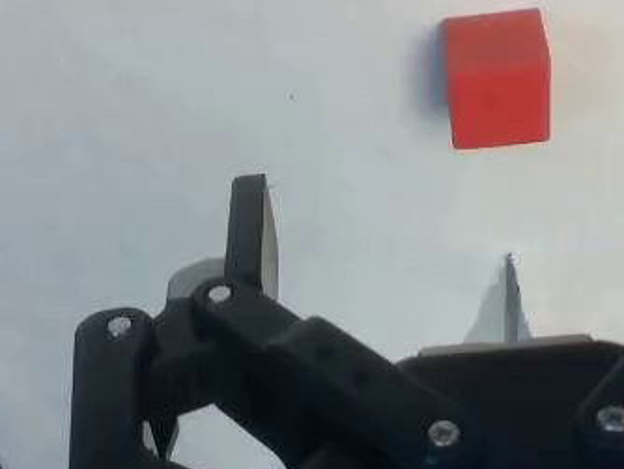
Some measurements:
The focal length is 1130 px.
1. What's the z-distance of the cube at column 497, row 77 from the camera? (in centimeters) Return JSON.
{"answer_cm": 55.5}
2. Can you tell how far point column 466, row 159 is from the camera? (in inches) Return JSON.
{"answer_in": 25.6}
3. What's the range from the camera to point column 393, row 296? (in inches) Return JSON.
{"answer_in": 28.4}
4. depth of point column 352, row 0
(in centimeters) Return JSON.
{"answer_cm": 58.8}
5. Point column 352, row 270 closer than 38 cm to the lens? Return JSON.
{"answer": false}
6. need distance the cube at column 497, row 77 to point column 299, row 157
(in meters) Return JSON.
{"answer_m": 0.141}
